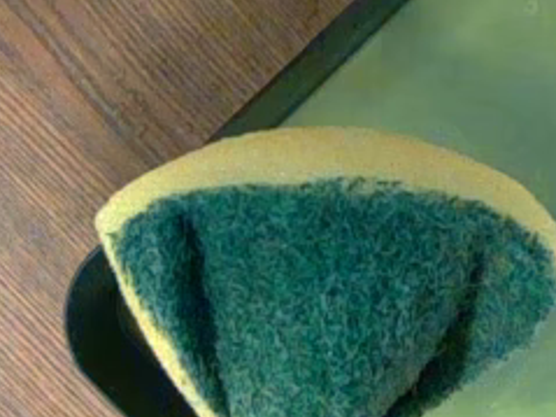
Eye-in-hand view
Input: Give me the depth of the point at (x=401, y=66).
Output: 253 mm from the camera.
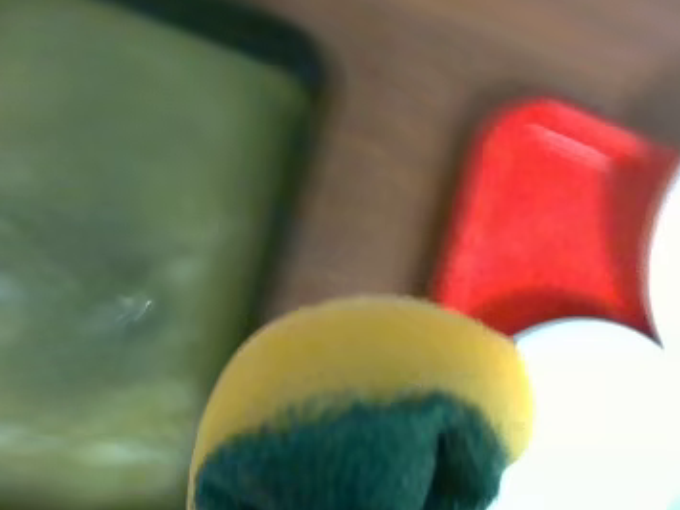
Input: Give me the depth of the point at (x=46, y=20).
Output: 306 mm from the camera.
